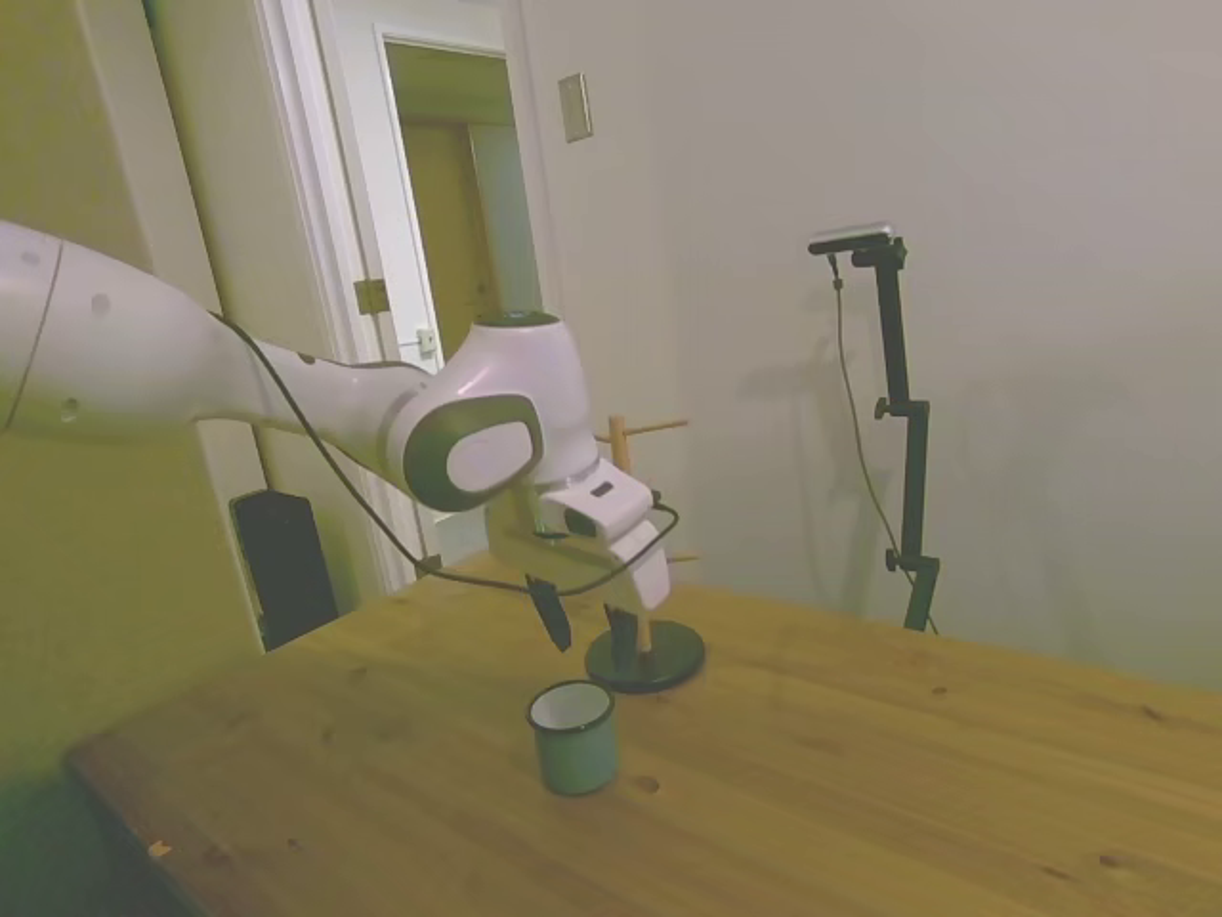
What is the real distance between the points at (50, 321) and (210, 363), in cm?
8.1
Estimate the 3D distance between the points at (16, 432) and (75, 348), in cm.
6.5
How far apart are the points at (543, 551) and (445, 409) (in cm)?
20.3
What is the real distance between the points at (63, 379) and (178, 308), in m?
0.070
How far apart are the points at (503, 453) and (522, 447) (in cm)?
1.6
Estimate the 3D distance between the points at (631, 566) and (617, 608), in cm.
7.3
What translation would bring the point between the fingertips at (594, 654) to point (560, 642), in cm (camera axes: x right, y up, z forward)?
-3.5, 0.8, 1.3
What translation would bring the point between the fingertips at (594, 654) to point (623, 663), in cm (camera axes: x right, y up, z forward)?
2.8, 0.0, -3.5
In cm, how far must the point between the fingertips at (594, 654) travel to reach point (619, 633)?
7.3
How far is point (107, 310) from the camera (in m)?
0.390
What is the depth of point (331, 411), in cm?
59.9
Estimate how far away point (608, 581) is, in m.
0.645
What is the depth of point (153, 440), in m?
0.439
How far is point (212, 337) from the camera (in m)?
0.454
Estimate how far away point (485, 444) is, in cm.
54.6
